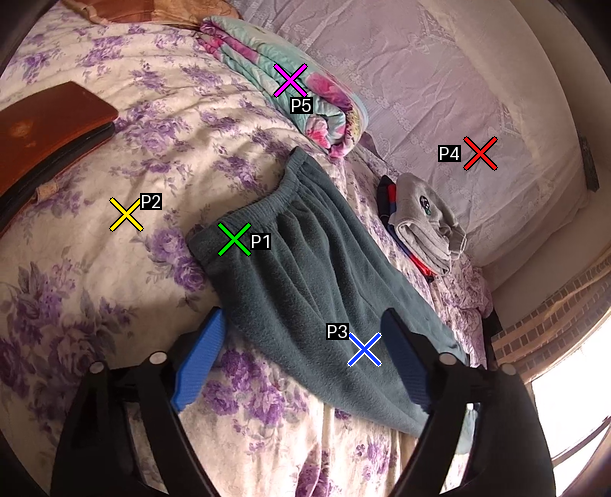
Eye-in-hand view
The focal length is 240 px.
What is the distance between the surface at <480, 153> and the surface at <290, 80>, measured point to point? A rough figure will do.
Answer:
0.74 meters.
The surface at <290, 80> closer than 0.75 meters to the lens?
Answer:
Yes.
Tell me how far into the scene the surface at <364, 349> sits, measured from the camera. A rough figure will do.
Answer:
0.17 meters.
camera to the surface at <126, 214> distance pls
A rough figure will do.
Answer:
0.09 meters.
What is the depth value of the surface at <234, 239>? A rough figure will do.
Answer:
0.13 meters.
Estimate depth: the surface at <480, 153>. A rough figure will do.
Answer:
0.64 meters.
